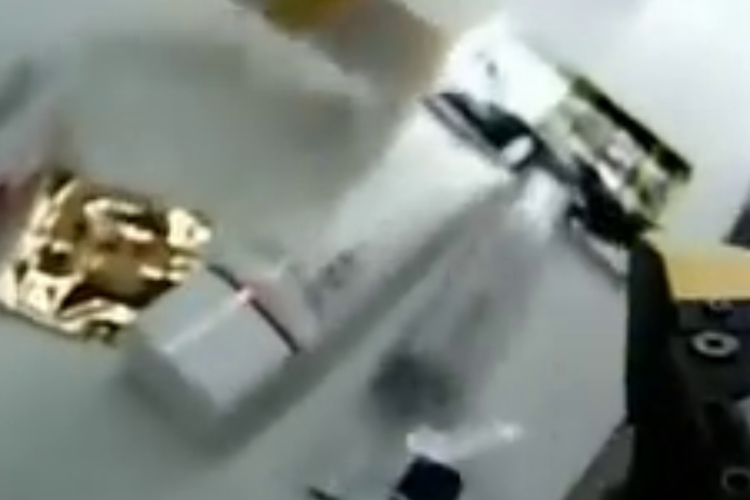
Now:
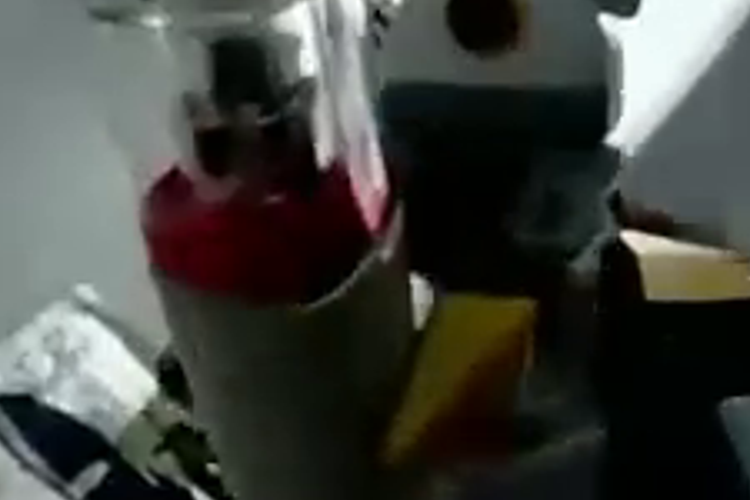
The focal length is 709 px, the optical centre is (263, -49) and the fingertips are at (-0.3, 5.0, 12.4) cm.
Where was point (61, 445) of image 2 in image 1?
[493, 125]
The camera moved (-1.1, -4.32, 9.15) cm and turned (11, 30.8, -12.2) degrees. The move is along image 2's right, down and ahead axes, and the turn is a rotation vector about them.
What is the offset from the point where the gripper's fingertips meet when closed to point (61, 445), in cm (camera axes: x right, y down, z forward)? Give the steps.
In image 1: (493, 125)
Lens distortion: too large to triangulate
Depth by eye ≈ 22.5 cm
Right of the camera ≈ -8.1 cm
Down from the camera ≈ 19.8 cm
From the fingertips = (right, down, depth) − fingertips = (-8.1, 19.8, 22.5) − (-0.3, 5.0, 12.4) = (-7.8, 14.8, 10.1) cm
Is that point where the fingertips would close? no
